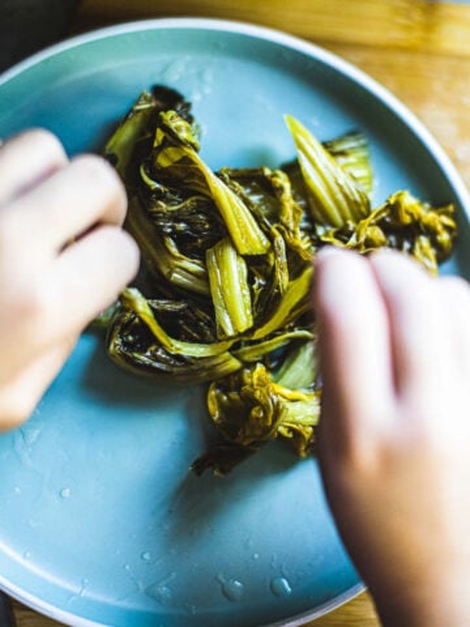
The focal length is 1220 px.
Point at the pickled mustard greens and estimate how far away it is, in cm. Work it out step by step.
Pixel: (244, 267)
Endpoints: (223, 473), (286, 115)
Size in the image = sqrt((286 - 223)^2 + (473 - 115)^2) = 364 px
Physical size ≈ 13.5 cm
Distance = focal length * physical size / size in the image = 1220 * 13.5 / 364 = 45.2 cm
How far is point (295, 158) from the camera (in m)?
0.47
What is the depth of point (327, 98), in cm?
47.5
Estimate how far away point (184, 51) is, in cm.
46.8
